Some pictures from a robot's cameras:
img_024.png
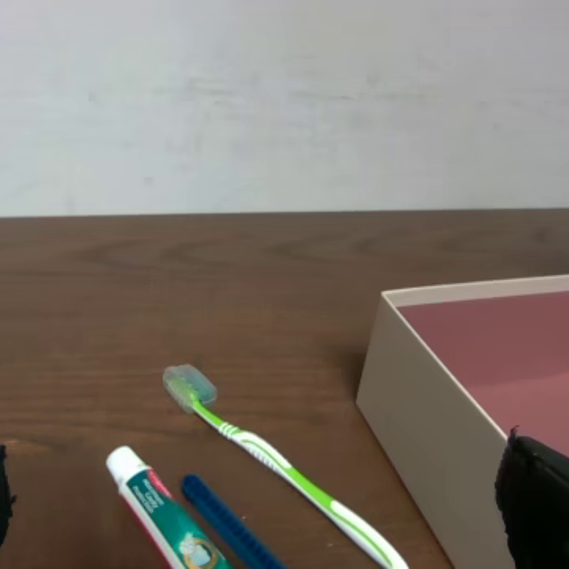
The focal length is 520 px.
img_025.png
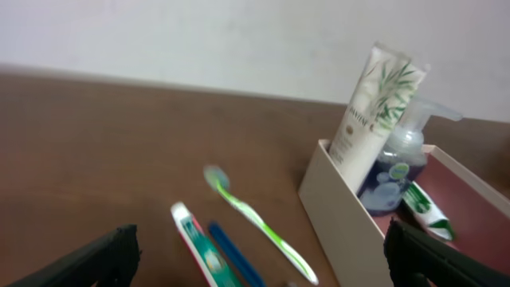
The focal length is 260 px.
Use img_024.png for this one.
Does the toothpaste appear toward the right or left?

left

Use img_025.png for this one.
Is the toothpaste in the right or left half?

right

